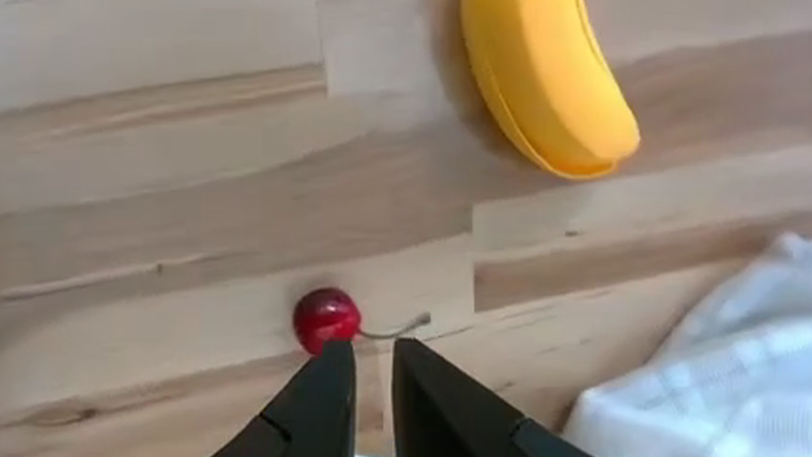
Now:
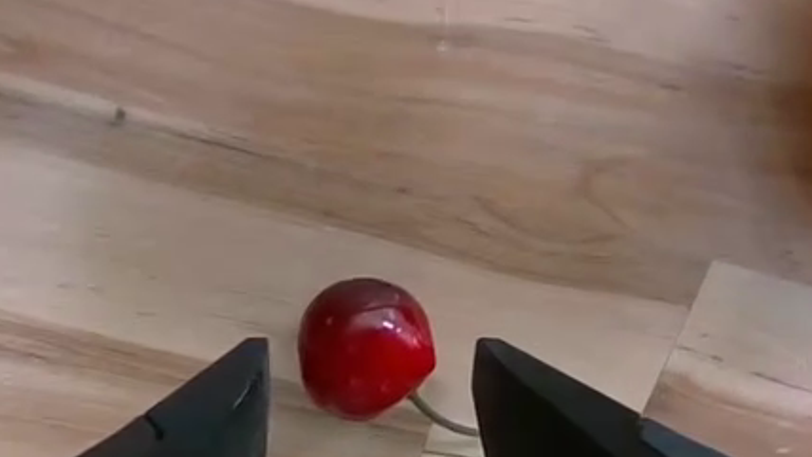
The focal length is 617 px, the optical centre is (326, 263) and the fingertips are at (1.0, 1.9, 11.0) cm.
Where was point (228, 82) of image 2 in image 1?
[205, 229]
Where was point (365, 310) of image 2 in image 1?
[320, 306]
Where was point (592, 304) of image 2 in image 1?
[424, 250]
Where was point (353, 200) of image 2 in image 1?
[292, 254]
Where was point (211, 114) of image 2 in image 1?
[203, 247]
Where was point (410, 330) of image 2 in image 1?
[345, 305]
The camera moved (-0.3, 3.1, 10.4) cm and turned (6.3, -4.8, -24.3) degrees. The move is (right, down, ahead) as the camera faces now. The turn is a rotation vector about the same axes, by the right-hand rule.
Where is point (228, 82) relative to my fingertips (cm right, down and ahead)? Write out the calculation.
Match in image 1: (205, 229)
Lens distortion: small
Corrected for the turn = (205, 229) rotated by (-6.3, 4.8, 24.3) degrees = (267, 260)
Shift in y = 260 − 82 = 178 px
Pixels from centre = 260 − 263 = -3 px
Depth = (focal length × move down − pixels from centre × move ahead) / shift = (617 × 3.1 − (-3) × 10.4) / 178 = (1912.7 − (-31.2)) / 178 = 1943.9 / 178 = 10.9 cm
Right of the camera = (x − centre x) × depth / focal length = (228 − 326) × 10.9 / 617 = -1.7 cm
Down from the camera = (y − centre y) × depth / focal length = (82 − 263) × 10.9 / 617 = -3.2 cm
Offset = (right, down, depth) − fingertips = (-1.7, -3.2, 10.9) − (1.0, 1.9, 11.0) = (-2.7, -5.1, -0.1) cm
Is that point where the fingertips would close? no
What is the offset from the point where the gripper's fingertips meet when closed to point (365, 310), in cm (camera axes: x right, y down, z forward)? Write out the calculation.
Match in image 1: (320, 306)
Lens distortion: small
Corrected for the turn = (320, 306) rotated by (-6.3, 4.8, 24.3) degrees = (339, 378)
Shift in y = 378 − 310 = 68 px
Pixels from centre = 378 − 263 = 115 px
Depth = (focal length × move down − pixels from centre × move ahead) / shift = (617 × 3.1 − 115 × 10.4) / 68 = (1912.7 − 1196) / 68 = 716.7 / 68 = 10.5 cm
Right of the camera = (x − centre x) × depth / focal length = (365 − 326) × 10.5 / 617 = 0.7 cm
Down from the camera = (y − centre y) × depth / focal length = (310 − 263) × 10.5 / 617 = 0.8 cm
Offset = (right, down, depth) − fingertips = (0.7, 0.8, 10.5) − (1.0, 1.9, 11.0) = (-0.3, -1.1, -0.5) cm
Is that point where the fingertips would close? maybe
